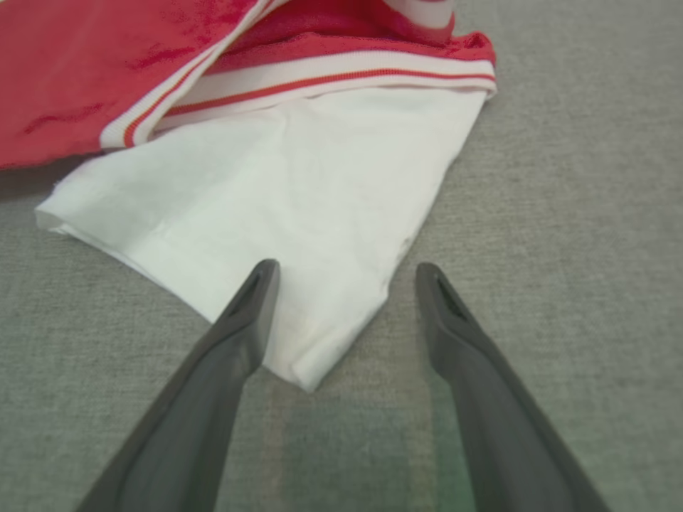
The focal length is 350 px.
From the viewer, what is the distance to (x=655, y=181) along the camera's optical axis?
4.45 inches

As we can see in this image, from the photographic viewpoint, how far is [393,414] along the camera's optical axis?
0.302ft

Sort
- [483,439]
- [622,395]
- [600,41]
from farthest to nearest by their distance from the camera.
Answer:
[600,41]
[622,395]
[483,439]

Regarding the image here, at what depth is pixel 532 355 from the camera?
94 mm

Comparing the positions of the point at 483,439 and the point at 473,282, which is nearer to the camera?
the point at 483,439

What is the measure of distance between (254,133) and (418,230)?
0.07 metres

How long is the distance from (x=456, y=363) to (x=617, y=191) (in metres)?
0.09

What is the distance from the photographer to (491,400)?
0.07 meters

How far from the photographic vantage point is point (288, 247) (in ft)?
0.38

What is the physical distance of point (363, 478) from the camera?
0.287 ft

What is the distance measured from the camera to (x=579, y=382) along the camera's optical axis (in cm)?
9.1

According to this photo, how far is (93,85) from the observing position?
12.3cm

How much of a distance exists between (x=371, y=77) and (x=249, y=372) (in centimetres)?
11.5

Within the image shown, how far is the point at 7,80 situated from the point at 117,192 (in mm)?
68

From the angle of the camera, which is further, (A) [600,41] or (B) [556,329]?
(A) [600,41]

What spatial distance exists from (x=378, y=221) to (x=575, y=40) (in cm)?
13.4

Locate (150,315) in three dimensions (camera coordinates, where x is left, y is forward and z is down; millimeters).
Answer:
(60, 111, 19)

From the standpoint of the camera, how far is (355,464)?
8.9 cm

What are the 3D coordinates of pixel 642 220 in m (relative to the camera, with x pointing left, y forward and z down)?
(-0.097, 0.107, -0.011)

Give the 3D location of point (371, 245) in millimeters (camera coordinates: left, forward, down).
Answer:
(-9, 110, -3)

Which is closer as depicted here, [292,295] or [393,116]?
[292,295]

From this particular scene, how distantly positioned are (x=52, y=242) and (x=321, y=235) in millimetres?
100

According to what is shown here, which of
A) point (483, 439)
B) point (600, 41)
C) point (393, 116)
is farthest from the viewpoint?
point (600, 41)
